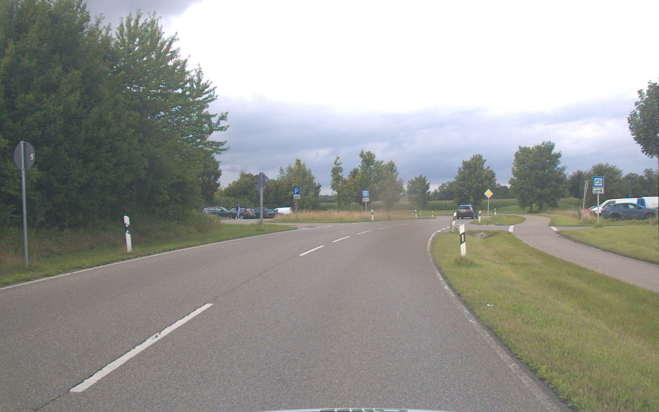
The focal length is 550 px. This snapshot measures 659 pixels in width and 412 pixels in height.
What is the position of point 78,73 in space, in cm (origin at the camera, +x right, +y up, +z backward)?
(-901, 433, -1946)

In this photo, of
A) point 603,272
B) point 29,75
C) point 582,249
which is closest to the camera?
point 603,272

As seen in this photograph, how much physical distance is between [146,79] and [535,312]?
20666 millimetres

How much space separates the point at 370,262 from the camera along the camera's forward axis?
14.6 meters

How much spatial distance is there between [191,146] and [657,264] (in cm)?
1769

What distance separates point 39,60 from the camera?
17.6 metres

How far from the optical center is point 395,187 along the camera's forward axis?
71949 millimetres

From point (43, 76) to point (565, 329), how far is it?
16622 millimetres

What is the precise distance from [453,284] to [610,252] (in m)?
11.3

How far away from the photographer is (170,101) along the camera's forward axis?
969 inches

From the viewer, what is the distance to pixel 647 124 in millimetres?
27666

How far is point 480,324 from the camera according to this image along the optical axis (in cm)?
726

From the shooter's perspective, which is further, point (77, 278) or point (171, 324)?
point (77, 278)

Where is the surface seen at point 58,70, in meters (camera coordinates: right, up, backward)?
(-9.15, 4.17, -18.36)

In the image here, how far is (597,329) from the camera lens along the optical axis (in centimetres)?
712

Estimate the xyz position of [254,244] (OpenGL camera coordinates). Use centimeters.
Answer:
(-289, -143, -1991)

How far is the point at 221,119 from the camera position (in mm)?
26255

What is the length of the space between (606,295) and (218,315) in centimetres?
692

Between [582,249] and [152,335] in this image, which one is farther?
[582,249]

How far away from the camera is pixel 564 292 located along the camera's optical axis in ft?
34.1

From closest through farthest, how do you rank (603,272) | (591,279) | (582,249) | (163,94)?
(591,279), (603,272), (582,249), (163,94)

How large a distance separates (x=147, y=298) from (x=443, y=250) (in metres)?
11.4

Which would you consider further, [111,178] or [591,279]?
[111,178]
